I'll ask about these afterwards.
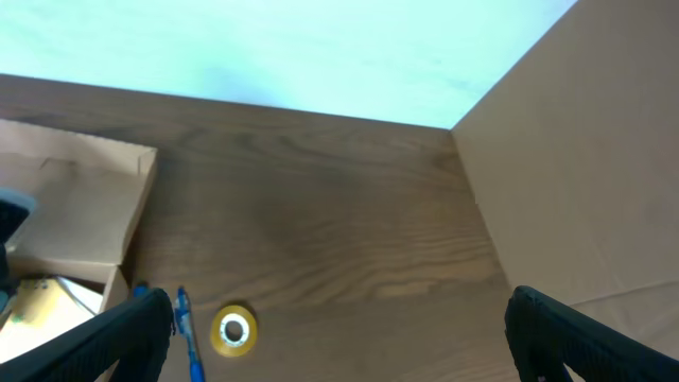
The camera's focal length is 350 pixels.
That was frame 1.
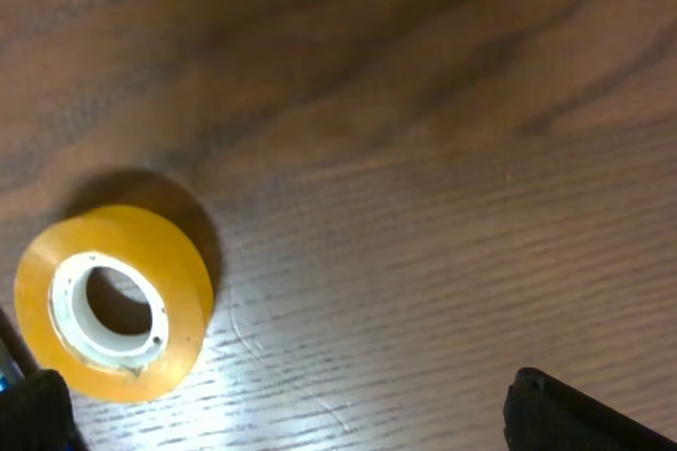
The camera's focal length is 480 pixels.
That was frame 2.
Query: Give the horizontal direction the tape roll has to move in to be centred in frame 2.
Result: right
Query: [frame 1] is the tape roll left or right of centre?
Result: left
